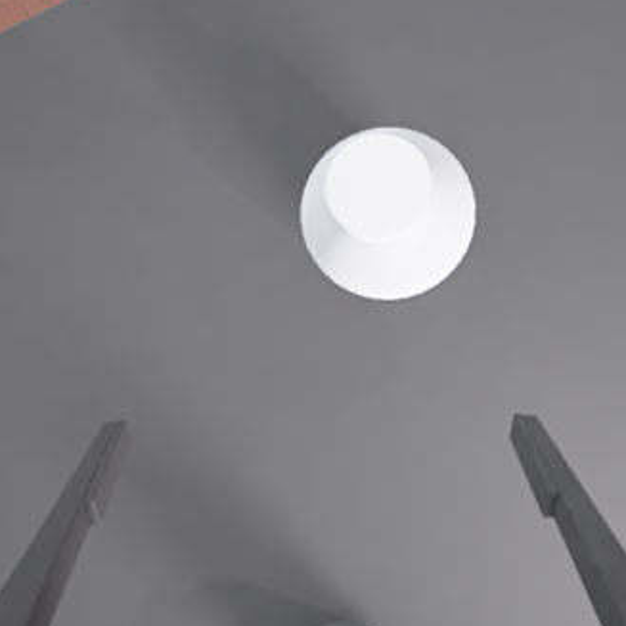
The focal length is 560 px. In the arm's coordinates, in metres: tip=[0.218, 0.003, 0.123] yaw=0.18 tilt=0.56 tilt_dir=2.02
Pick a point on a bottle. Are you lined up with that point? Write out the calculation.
Bottle: pixel (383, 207)
Going straight down, the gripper lands at: (376, 346)
Error right in the image ≈ 0.013 m
Error up in the image ≈ 0.054 m
Image right, in the arm's axes = (cos(yaw), sin(yaw)) = (cos(0.18), sin(0.18)) = (0.984, 0.179)
Image up, in the arm's axes = (-sin(yaw), cos(yaw)) = (-0.179, 0.984)
Move = error right × image right + error up × image up = 0.013 × (0.984, 0.179) + 0.054 × (-0.179, 0.984) = (0.003, 0.055) m
New position = tip + move = (0.218, 0.003) + (0.003, 0.055) = (0.221, 0.058) m
Length of the move = √(0.003² + 0.055²) = 0.055 m
Lined up (within 0.02 m)? 0.055 ≥ 0.02, so no
